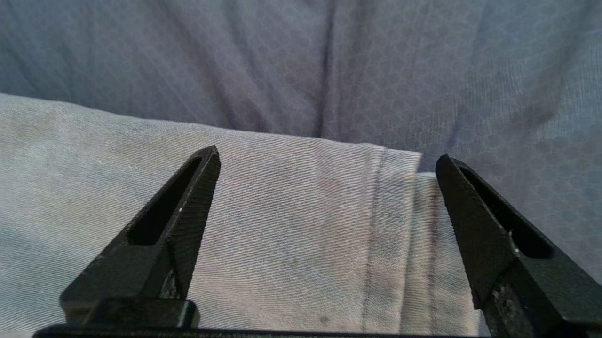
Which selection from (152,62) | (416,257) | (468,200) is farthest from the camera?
(152,62)

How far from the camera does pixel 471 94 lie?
16.0 centimetres

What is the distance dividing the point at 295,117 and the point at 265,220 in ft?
0.208

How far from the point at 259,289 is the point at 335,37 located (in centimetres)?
14.5

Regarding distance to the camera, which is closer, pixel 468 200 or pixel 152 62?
pixel 468 200

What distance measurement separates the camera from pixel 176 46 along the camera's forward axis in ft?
0.648

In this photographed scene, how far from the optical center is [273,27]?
18.3 cm

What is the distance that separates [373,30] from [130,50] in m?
0.161

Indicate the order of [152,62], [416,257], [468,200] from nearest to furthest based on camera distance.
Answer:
[468,200] < [416,257] < [152,62]

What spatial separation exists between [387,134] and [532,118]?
0.241ft

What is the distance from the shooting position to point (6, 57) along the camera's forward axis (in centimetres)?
22.3

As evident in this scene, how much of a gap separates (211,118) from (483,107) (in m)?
0.158

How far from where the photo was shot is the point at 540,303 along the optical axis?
6.6cm

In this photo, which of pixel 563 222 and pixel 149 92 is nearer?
pixel 563 222

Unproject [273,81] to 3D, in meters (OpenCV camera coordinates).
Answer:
(-0.018, -0.053, 0.183)

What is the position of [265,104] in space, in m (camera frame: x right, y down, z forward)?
(-0.023, -0.039, 0.184)

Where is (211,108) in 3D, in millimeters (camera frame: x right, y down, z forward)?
(-59, -39, 194)

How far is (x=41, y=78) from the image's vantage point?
21.9 cm

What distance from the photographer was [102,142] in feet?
0.586

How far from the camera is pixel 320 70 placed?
17.6 centimetres

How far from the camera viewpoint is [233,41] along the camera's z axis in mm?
189

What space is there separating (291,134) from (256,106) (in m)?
0.029
